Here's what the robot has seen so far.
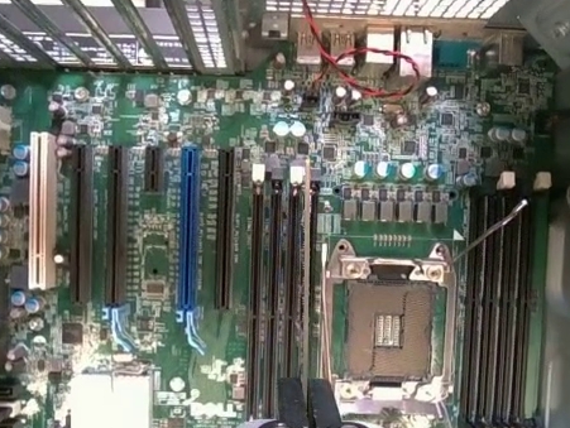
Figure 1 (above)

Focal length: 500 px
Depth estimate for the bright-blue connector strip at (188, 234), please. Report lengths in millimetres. 276 millimeters
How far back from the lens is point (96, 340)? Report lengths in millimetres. 275 millimeters
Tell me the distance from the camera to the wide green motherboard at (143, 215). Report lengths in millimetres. 279 millimeters
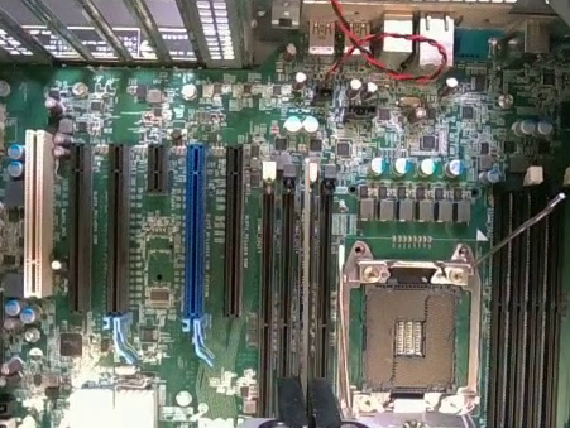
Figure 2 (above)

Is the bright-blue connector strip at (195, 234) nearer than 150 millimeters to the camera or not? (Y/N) N
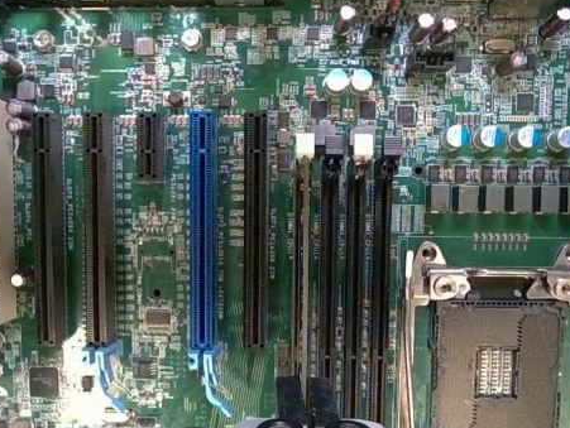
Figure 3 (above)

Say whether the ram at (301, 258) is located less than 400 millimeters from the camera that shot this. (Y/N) Y
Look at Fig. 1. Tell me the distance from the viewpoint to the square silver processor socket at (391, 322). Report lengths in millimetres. 284 millimeters
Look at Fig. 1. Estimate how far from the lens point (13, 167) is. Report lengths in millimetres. 269 millimeters
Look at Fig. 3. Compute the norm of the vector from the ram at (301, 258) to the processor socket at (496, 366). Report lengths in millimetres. 88 millimeters
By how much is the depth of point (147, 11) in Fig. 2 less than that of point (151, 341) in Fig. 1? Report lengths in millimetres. 67 millimeters
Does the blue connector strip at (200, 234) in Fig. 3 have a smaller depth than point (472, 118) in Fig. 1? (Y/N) Y
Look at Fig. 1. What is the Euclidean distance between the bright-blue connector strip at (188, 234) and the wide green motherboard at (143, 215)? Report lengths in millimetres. 29 millimeters
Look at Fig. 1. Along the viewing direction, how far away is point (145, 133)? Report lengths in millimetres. 280 millimeters
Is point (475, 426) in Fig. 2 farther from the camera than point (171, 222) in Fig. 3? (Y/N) Y
